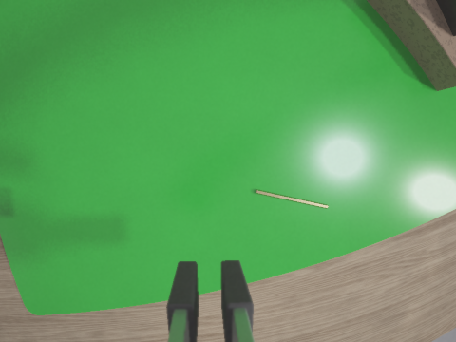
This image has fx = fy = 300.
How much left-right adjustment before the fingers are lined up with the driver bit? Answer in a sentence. With respect to the gripper tips, the lateral displacement of the driver bit is 0.067 metres right.
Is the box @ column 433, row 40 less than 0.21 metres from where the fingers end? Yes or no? No
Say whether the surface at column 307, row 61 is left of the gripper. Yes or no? No
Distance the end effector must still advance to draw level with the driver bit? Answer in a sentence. Along the gripper's pointing direction, the driver bit lies ahead of the fingertips by 0.114 metres.
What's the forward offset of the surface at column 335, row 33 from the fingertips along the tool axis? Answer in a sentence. In the gripper's forward direction, the gap from the tips to the surface at column 335, row 33 measures 0.121 metres.
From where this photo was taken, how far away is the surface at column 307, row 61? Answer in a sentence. The estimated depth of the surface at column 307, row 61 from the camera is 0.233 metres.
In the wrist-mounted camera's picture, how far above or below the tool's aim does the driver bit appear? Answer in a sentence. Viewed through the wrist-mounted camera, the driver bit is displaced vertically from the gripper's boresight by 0.020 metres up.
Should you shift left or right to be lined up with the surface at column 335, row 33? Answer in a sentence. Horizontally, the surface at column 335, row 33 is offset from the gripper to the right.
